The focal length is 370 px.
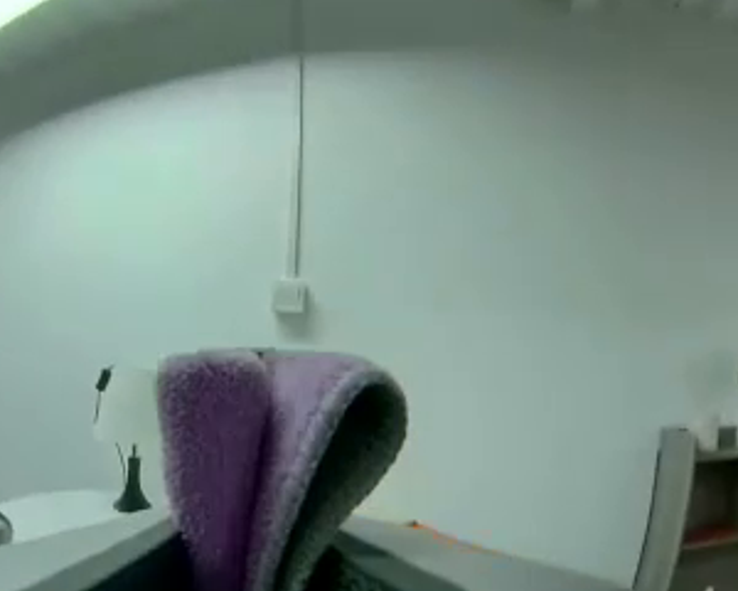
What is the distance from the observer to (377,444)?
0.087m

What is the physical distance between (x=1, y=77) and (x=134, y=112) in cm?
122.9

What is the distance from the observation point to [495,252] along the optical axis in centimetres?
99.7

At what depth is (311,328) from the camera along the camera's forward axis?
961 mm

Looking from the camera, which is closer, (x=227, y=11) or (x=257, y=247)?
(x=257, y=247)

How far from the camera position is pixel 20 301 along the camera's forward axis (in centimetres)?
98.7

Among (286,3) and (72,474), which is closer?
(72,474)

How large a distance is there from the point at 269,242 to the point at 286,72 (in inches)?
24.58

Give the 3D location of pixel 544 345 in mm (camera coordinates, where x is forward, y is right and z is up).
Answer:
(942, 439, -118)

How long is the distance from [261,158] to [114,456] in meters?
1.031

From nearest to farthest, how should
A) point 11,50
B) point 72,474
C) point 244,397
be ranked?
point 244,397
point 72,474
point 11,50

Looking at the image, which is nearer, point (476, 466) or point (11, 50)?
point (476, 466)

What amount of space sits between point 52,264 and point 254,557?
1458mm

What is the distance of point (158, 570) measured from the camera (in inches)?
2.45

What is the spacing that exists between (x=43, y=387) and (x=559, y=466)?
1570 mm

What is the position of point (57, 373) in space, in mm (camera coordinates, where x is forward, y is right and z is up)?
(928, -1013, -258)

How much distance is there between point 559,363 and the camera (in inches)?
36.72

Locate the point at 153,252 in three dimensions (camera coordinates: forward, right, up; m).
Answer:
(1.017, -0.653, 0.145)

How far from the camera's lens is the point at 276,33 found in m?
1.204

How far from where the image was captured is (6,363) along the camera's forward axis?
3.062 feet

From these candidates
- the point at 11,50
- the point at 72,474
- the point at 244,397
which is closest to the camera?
the point at 244,397

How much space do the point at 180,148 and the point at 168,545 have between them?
1305mm

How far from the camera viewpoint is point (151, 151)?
110.3cm
